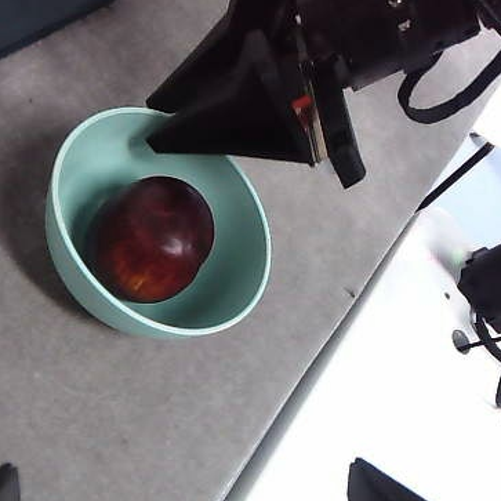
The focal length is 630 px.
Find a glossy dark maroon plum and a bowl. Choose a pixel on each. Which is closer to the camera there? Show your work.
Glossy dark maroon plum: pixel (152, 233), depth ≈ 29.2 cm
Bowl: pixel (106, 155), depth ≈ 32.4 cm
Comparison: 29.2 < 32.4
Closer to the camera: glossy dark maroon plum
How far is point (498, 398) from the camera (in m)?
0.480
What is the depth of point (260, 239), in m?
0.334
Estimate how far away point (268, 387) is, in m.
0.375
